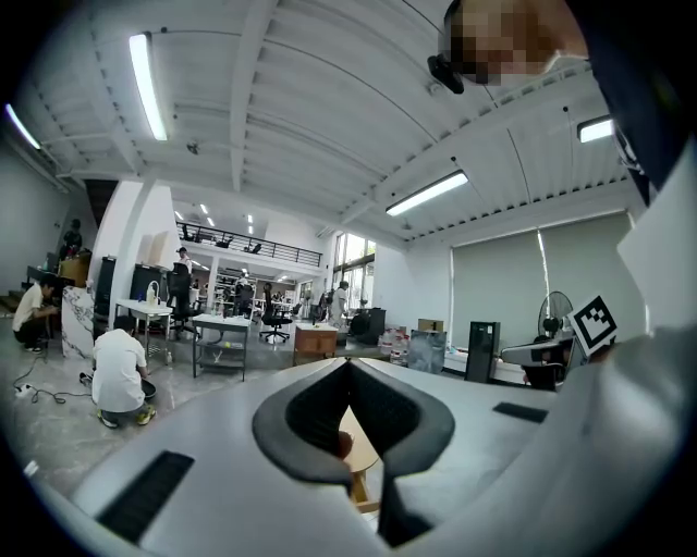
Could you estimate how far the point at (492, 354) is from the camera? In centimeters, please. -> 176.4cm
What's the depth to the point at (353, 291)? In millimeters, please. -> 6327mm
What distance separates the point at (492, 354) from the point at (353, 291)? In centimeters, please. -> 495.9cm
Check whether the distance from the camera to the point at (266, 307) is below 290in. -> yes
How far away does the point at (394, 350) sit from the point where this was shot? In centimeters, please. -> 303.1cm
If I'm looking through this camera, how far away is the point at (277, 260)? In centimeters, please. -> 535.0cm
